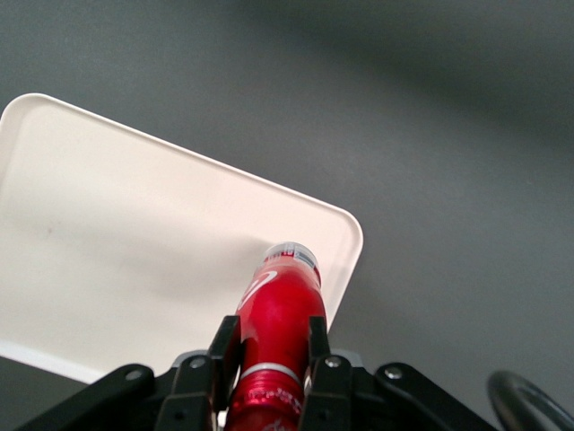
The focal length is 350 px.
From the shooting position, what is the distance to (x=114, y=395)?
0.093m

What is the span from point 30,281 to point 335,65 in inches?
14.76

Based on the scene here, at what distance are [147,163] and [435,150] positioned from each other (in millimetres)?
292

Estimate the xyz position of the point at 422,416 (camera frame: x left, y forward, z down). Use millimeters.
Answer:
(-33, 85, 50)

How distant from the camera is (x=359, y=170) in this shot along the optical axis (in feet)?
1.162

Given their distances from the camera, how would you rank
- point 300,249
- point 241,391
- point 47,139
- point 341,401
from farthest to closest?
point 47,139
point 300,249
point 241,391
point 341,401

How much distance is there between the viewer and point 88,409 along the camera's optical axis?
87 mm

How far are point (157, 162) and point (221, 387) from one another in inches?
10.73

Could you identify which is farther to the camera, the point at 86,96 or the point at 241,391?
the point at 86,96

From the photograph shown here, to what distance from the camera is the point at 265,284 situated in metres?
0.175

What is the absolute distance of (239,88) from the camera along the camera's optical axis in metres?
0.340

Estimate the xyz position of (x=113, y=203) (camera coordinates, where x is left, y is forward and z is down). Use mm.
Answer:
(176, 341, -13)

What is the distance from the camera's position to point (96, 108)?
1.093 feet

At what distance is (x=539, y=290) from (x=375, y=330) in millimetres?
189

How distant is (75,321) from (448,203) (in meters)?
0.405

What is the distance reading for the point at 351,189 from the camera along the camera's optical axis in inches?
13.99

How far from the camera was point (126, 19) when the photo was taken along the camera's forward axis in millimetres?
328

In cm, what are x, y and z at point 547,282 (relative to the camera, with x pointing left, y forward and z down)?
(-28.4, 37.9, 7.3)

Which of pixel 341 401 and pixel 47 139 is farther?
pixel 47 139

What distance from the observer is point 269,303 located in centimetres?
15.7

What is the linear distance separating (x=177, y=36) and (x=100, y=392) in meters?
0.331

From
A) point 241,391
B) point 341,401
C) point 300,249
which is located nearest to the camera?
point 341,401
